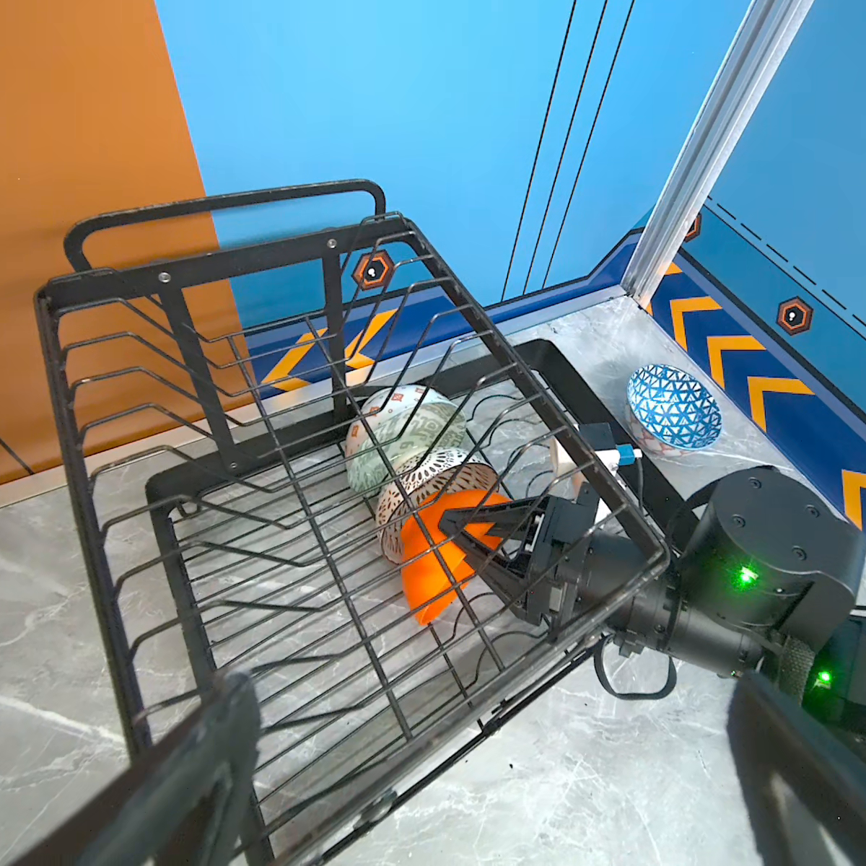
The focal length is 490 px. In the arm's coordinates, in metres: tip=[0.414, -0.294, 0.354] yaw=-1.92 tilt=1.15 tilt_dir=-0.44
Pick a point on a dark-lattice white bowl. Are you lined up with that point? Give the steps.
Dark-lattice white bowl: at (429, 480)
Where the gripper would land if lowered vertically: (396, 808)
Gap right in the image ~ -0.004 m
Gap up in the image ~ 0.186 m
Image right, in the arm's axes = (cos(yaw), sin(yaw)) = (cos(-1.92), sin(-1.92)) = (-0.342, -0.940)
Image up, in the arm's axes = (-sin(yaw), cos(yaw)) = (0.940, -0.342)
Move = gap right * image right + gap up * image up = -0.004 * (-0.342, -0.940) + 0.186 * (0.940, -0.342) = (0.176, -0.060) m
Target = tip + move = (0.414, -0.294) + (0.176, -0.060) = (0.590, -0.354) m
Distance to move = sqrt(0.176**2 + (-0.060)**2) = 0.186 m
Lined up (within 0.02 m)? 0.186 >= 0.02, so no
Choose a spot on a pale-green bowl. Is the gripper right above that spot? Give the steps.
Pale-green bowl: at (400, 428)
Where the gripper would land if lowered vertically: (396, 808)
Gap right in the image ~ -0.032 m
Gap up in the image ~ 0.233 m
Image right, in the arm's axes = (cos(yaw), sin(yaw)) = (cos(-1.92), sin(-1.92)) = (-0.342, -0.940)
Image up, in the arm's axes = (-sin(yaw), cos(yaw)) = (0.940, -0.342)
Move = gap right * image right + gap up * image up = -0.032 * (-0.342, -0.940) + 0.233 * (0.940, -0.342) = (0.230, -0.050) m
Target = tip + move = (0.414, -0.294) + (0.230, -0.050) = (0.644, -0.344) m
Distance to move = sqrt(0.230**2 + (-0.050)**2) = 0.235 m
Lined up (within 0.02 m)? 0.235 >= 0.02, so no
